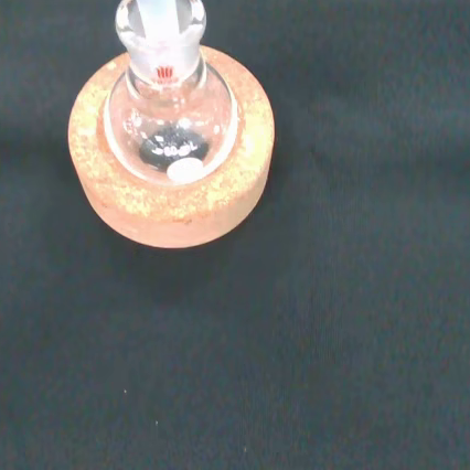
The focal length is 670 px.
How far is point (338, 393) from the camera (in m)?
0.24
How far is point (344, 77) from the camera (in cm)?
29.5
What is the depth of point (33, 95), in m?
0.30
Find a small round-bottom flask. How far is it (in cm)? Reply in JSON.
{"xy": [170, 117], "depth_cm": 23.4}
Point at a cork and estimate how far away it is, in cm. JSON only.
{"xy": [156, 215], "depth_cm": 24.2}
